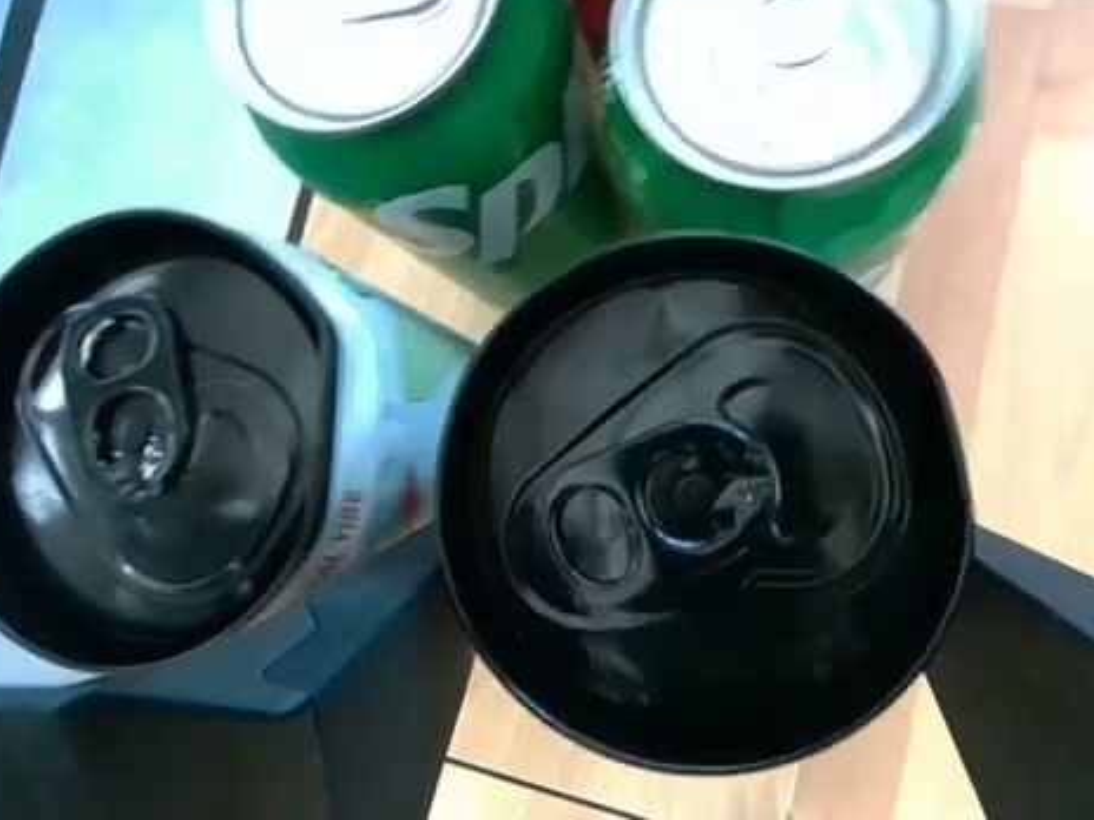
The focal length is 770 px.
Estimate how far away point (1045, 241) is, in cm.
26.5
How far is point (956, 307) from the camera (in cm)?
26.8
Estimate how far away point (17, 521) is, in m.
0.09
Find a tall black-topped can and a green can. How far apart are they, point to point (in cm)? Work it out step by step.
Tall black-topped can: pixel (194, 404), depth ≈ 8.8 cm
Green can: pixel (798, 76), depth ≈ 11.7 cm
Offset in the image plane ≈ 9.2 cm
Depth offset = 11.7 - 8.8 = 2.9 cm
Total distance = √(offset in the image plane² + depth offset²) = √(9.2² + 2.9²) = 9.6 cm
